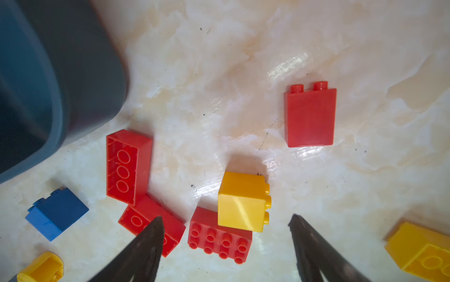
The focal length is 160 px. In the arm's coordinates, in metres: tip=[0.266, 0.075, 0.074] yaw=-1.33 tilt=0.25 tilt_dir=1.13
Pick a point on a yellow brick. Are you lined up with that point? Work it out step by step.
Yellow brick: at (242, 201)
Spot straight below the gripper: (234, 184)
Gap right in the image ≈ 0.007 m
Gap up in the image ≈ -0.009 m
Image right, in the arm's axes = (cos(yaw), sin(yaw)) = (cos(-1.33), sin(-1.33)) = (0.238, -0.971)
Image up, in the arm's axes = (-sin(yaw), cos(yaw)) = (0.971, 0.238)
Move = gap right · image right + gap up · image up = 0.007 · (0.238, -0.971) + (-0.009) · (0.971, 0.238) = (-0.007, -0.009) m
Target = tip + move = (0.266, 0.075) + (-0.007, -0.009) = (0.259, 0.066) m
Distance to move = √((-0.007)² + (-0.009)²) = 0.011 m
Lined up (within 0.02 m)? 0.011 < 0.02, so yes
